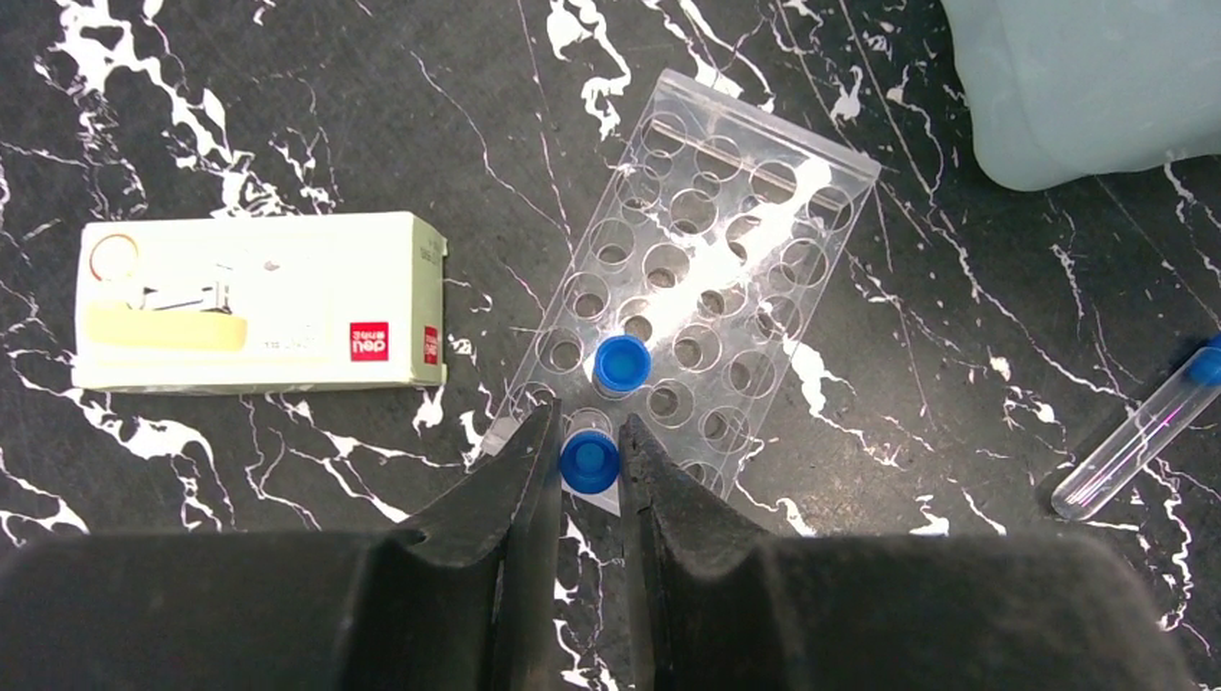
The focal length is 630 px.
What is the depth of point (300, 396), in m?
0.228
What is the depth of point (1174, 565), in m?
0.213
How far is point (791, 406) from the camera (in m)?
0.221
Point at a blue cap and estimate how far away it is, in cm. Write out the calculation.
Pixel: (591, 454)
Edges: (589, 431), (589, 493)
Apparent size = 493 − 431 = 62 px
Actual size ≈ 1.3 cm
Distance = focal length × actual size / apparent size = 630 × 1.3 / 62 = 13.2 cm
